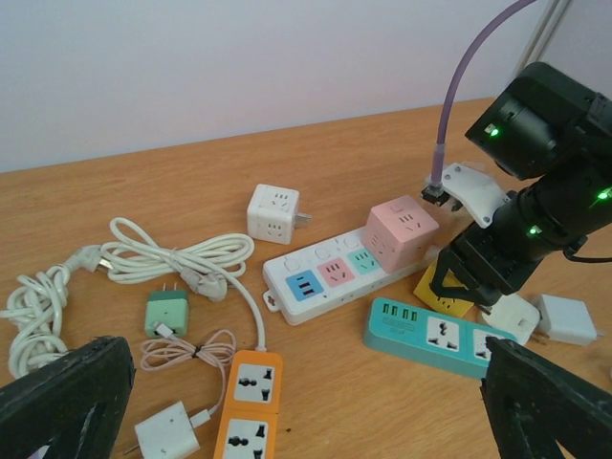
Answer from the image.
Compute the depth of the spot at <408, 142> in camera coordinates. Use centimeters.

~69.1 cm

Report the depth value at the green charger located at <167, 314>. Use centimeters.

~39.1 cm

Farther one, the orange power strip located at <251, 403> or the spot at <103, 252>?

the spot at <103, 252>

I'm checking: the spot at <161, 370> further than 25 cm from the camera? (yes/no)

yes

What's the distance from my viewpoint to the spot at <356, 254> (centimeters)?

~46.0 cm

